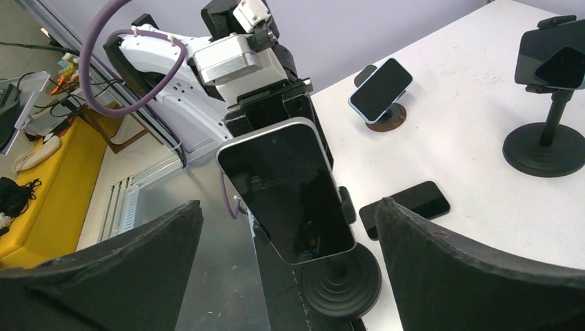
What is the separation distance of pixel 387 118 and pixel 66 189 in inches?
96.74

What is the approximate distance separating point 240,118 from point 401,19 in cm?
78.9

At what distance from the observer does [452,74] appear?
27.71 inches

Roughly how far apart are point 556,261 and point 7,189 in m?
2.814

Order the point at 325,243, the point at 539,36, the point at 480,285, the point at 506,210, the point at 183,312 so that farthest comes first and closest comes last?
the point at 183,312, the point at 506,210, the point at 539,36, the point at 325,243, the point at 480,285

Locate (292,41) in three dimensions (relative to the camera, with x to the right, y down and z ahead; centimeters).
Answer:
(-0.1, -34.3, 80.3)

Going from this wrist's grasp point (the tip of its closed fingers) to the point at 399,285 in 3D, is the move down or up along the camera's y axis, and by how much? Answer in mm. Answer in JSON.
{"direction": "down", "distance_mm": 31}

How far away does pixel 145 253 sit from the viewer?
9.2 cm

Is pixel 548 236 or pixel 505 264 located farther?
pixel 548 236

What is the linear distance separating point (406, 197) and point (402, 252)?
453 mm

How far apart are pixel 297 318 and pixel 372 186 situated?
0.280 m

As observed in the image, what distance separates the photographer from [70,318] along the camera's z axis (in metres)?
0.061

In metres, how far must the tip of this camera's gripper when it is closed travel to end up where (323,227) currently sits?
0.110

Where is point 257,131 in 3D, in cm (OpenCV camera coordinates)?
(-2.4, -2.5, 20.4)

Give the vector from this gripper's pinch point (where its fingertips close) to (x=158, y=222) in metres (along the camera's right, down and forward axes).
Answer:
(-0.050, 0.003, -0.037)

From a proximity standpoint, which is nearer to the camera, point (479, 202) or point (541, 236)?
point (541, 236)

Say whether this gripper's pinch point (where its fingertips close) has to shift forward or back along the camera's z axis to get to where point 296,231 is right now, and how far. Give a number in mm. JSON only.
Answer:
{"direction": "forward", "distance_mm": 103}

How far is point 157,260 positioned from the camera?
0.100 m

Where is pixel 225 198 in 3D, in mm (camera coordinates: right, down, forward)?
(-163, 74, 721)

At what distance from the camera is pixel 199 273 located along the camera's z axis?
0.626 m

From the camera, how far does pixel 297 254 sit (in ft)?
0.885

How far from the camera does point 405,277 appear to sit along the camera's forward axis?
0.379 feet

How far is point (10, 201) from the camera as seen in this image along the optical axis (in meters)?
1.976

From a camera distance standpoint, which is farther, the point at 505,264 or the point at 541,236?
the point at 541,236

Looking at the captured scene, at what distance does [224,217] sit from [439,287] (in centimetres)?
64.5

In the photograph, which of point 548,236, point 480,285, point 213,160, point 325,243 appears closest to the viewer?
point 480,285

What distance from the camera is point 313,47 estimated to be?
0.828 metres
